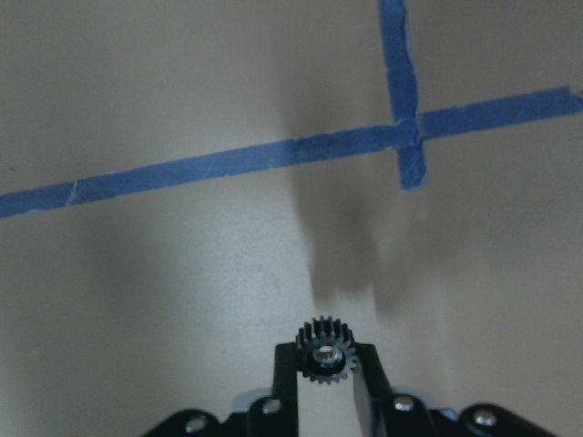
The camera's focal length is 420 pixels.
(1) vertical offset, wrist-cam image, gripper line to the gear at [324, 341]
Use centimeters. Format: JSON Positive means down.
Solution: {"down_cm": -1.3}
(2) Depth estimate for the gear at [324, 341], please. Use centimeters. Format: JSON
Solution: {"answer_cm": 15.6}
